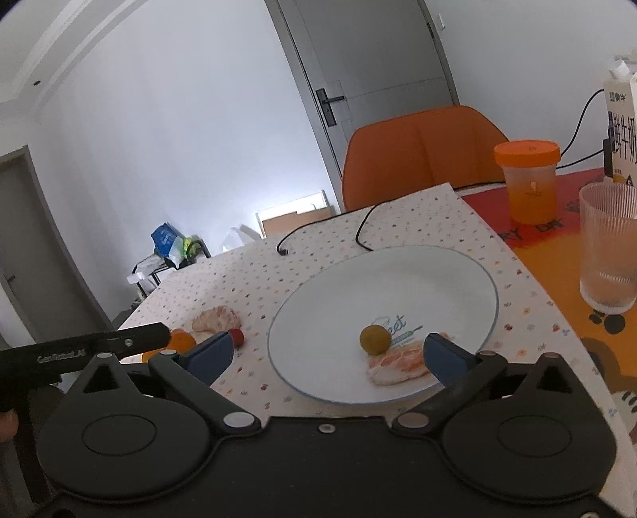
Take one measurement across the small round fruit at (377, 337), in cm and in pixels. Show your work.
Real span ≈ 2.7 cm
Endpoints: (364, 351), (386, 329)
Apparent span = √((386 - 364)² + (351 - 329)²) = 31 px
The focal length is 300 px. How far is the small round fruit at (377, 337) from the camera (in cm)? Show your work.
Depth = focal length × real span / apparent span = 300 × 2.7 / 31 = 26.1 cm
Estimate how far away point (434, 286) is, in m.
0.290
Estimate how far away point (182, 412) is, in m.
0.054
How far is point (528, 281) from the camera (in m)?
0.253
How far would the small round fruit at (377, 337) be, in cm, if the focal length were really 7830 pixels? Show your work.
Depth = focal length × real span / apparent span = 7830 × 2.7 / 31 = 682.0 cm
